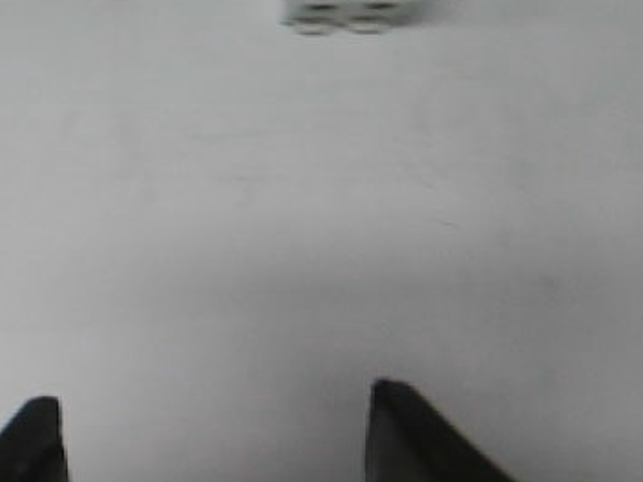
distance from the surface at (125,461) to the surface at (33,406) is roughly 166mm
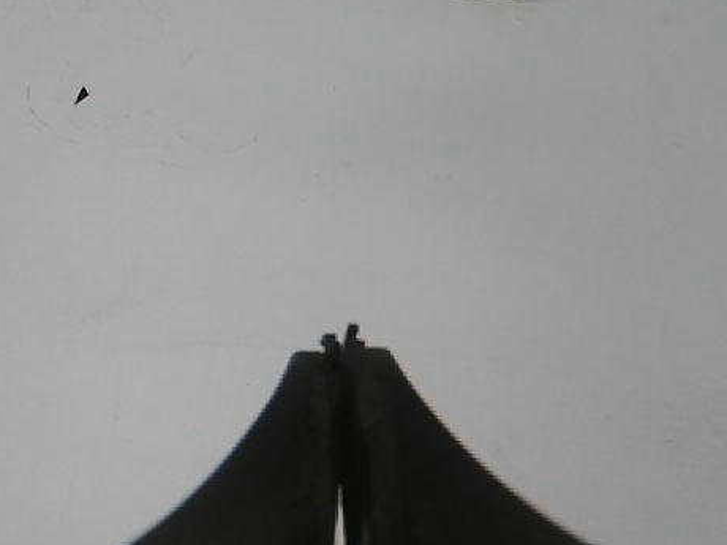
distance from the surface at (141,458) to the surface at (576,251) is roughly 206mm
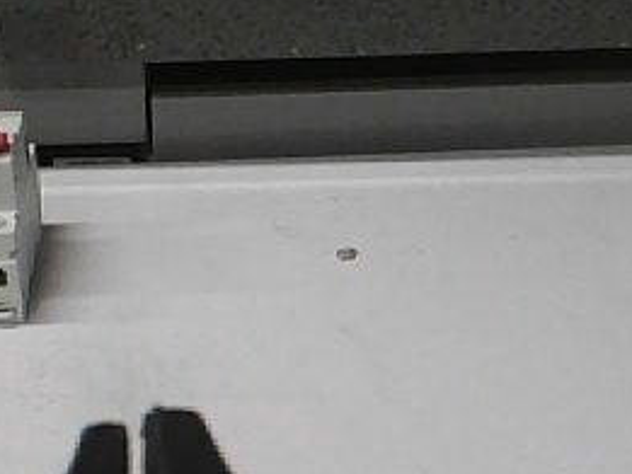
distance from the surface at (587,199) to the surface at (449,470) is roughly 197mm
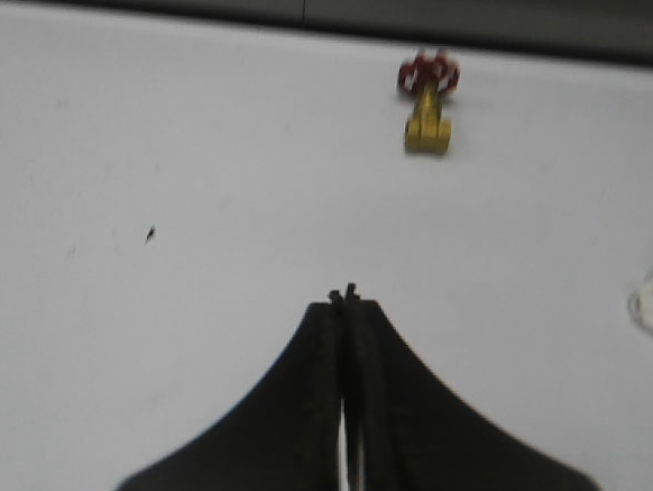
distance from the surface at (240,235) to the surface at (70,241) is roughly 114mm
